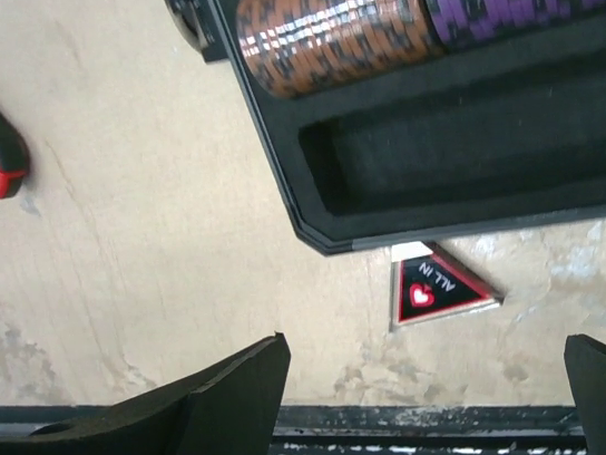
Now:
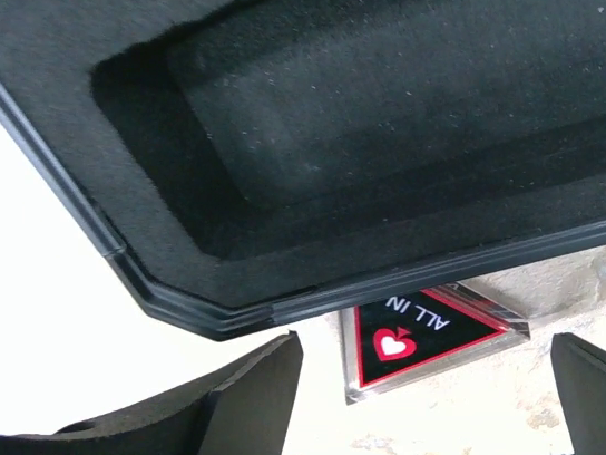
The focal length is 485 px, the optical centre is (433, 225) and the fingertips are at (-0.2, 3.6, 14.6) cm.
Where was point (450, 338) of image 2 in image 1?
[454, 298]
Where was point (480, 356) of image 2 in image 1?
[474, 315]
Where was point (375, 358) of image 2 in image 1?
[409, 303]
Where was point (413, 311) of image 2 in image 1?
[434, 276]
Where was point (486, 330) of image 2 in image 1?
[477, 296]
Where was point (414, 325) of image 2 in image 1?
[434, 285]
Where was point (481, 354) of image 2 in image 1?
[475, 314]
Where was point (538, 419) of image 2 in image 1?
[511, 372]
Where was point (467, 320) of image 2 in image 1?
[466, 288]
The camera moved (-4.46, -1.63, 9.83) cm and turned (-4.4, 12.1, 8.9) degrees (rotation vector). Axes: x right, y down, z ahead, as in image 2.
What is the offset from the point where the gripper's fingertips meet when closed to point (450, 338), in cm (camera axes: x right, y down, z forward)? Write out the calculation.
Same point in image 1: (454, 298)
Lens distortion: small
Without the rotation = (454, 298) rotated by (4.4, -12.1, -8.9) degrees = (360, 265)
Parallax in x = 360 − 450 = -90 px
Pixels from centre = 360 − 433 = -73 px
Depth = (focal length × move right − pixels from centre × move ahead) ÷ parallax = (485 × (-4.46) − (-73) × 9.83) ÷ (-90) = (-2163.1 − (-717.59)) ÷ (-90) = -1445.51 ÷ (-90) = 16.1 cm
Right of the camera = (x − centre x) × depth ÷ focal length = (450 − 433) × 16.1 ÷ 485 = 0.6 cm
Down from the camera = (y − centre y) × depth ÷ focal length = (338 − 225) × 16.1 ÷ 485 = 3.8 cm
From the fingertips = (right, down, depth) − fingertips = (0.6, 3.8, 16.1) − (-0.2, 3.6, 14.6) = (0.8, 0.2, 1.5) cm
Would the fingertips close on that exact spot? maybe
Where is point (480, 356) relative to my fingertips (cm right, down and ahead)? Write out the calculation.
Same point in image 1: (474, 315)
Lens distortion: small
Without the rotation = (474, 315) rotated by (4.4, -12.1, -8.9) degrees = (382, 278)
Parallax in x = 382 − 480 = -98 px
Pixels from centre = 382 − 433 = -51 px
Depth = (focal length × move right − pixels from centre × move ahead) ÷ parallax = (485 × (-4.46) − (-51) × 9.83) ÷ (-98) = (-2163.1 − (-501.33)) ÷ (-98) = -1661.77 ÷ (-98) = 17.0 cm
Right of the camera = (x − centre x) × depth ÷ focal length = (480 − 433) × 17.0 ÷ 485 = 1.6 cm
Down from the camera = (y − centre y) × depth ÷ focal length = (356 − 225) × 17.0 ÷ 485 = 4.6 cm
From the fingertips = (right, down, depth) − fingertips = (1.6, 4.6, 17.0) − (-0.2, 3.6, 14.6) = (1.8, 1.0, 2.4) cm
Would the fingertips close on that exact spot? no
